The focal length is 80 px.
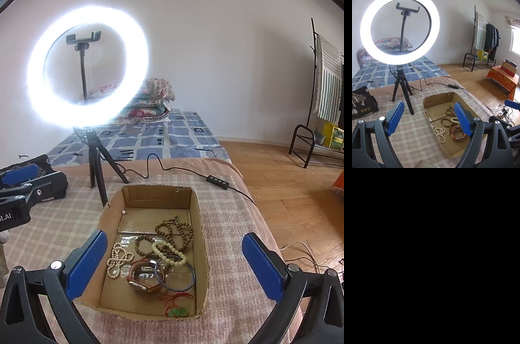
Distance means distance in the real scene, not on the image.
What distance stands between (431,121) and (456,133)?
0.112 metres

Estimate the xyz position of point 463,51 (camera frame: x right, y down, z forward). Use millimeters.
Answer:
(786, -892, 1987)

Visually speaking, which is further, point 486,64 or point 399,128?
point 486,64

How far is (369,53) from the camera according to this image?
0.506 ft

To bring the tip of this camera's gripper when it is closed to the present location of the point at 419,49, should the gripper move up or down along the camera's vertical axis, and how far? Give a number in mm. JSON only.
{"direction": "up", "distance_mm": 148}

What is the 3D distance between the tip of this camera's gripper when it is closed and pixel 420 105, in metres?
0.260

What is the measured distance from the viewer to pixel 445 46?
1.700 m

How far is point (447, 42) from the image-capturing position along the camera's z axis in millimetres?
1653

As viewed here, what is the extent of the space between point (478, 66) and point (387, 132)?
2.533 meters

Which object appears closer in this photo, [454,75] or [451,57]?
[454,75]

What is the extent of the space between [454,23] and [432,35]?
70.44 inches

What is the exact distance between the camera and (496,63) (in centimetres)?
230.2

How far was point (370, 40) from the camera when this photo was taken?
13.5cm

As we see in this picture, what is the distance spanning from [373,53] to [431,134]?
330 millimetres

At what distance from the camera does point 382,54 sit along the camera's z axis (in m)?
0.184

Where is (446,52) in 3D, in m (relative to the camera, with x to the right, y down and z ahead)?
(0.272, -0.744, 1.806)

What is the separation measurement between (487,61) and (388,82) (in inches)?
100.62

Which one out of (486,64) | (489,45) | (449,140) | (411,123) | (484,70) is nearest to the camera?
(449,140)

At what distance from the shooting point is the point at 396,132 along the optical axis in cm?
23.2

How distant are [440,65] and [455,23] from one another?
1.104 meters

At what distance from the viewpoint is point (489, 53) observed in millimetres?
1873

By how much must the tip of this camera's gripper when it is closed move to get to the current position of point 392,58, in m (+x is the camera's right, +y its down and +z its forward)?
(-0.123, -0.109, 0.083)

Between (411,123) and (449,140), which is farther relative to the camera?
(411,123)

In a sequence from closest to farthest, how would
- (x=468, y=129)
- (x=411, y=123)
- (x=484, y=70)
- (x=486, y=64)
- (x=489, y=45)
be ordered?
1. (x=468, y=129)
2. (x=411, y=123)
3. (x=489, y=45)
4. (x=484, y=70)
5. (x=486, y=64)

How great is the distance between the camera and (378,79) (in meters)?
0.520

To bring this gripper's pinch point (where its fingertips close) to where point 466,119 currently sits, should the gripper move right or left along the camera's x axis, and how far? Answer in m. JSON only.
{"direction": "right", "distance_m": 0.047}

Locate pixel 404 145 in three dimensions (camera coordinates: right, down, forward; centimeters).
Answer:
(-10.1, 21.4, 19.8)
